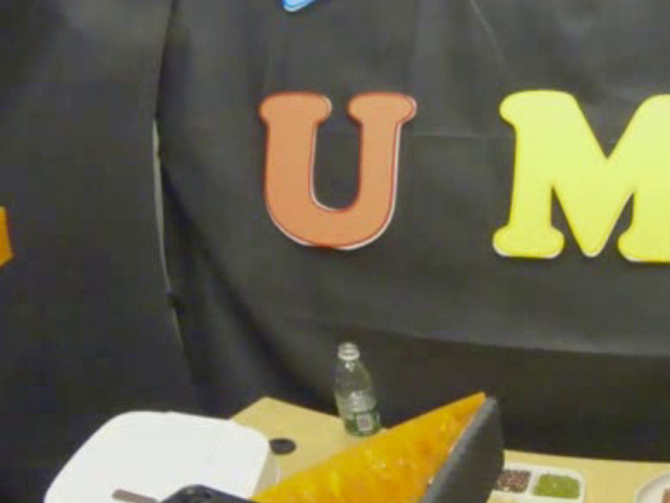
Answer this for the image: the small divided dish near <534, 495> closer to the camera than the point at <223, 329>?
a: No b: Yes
b
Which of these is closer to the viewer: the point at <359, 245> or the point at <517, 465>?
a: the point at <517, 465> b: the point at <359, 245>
a
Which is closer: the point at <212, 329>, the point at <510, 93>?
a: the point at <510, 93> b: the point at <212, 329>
a
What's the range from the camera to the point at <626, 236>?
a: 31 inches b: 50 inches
a
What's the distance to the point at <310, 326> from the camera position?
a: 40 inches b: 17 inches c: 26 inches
a
